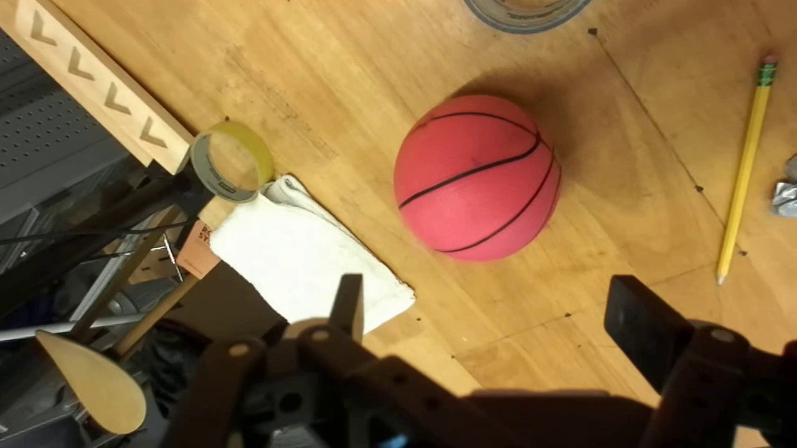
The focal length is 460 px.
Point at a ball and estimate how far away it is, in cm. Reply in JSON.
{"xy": [477, 173], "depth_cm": 27.4}
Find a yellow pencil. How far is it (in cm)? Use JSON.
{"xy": [770, 61], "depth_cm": 28.3}
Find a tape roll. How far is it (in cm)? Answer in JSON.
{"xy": [231, 129], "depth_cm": 44.4}
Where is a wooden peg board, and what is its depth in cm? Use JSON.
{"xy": [126, 109], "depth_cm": 47.1}
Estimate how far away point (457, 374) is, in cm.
55.7
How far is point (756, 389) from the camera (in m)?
0.111
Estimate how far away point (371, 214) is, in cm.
46.2
